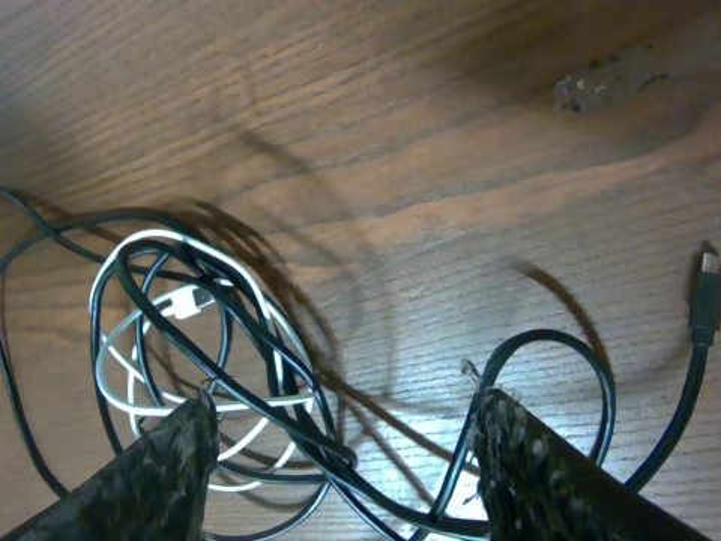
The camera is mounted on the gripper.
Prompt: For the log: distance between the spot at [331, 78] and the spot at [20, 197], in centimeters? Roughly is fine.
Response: approx 22 cm

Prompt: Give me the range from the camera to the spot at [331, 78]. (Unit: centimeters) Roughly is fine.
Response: That's 22 cm.

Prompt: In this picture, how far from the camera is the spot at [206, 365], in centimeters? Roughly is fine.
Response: Depth: 21 cm.

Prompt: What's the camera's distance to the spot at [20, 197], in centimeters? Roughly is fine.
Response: I'd say 29 cm.

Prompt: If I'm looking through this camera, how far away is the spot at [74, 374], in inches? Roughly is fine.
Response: Roughly 12 in.

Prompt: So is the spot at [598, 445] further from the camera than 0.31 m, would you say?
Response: no

